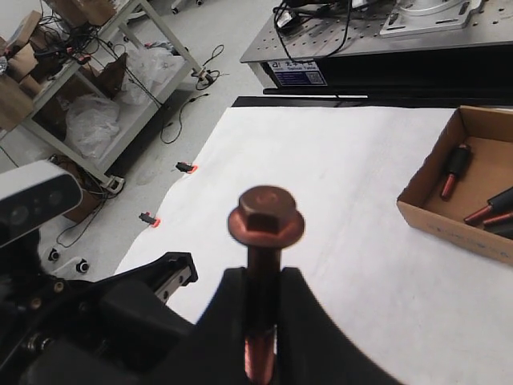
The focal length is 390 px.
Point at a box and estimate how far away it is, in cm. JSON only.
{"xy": [485, 128], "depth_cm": 47.3}
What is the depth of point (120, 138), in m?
2.558
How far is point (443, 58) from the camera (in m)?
0.558
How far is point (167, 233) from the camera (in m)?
0.719
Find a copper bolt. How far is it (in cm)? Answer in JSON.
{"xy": [266, 222], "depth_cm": 9.5}
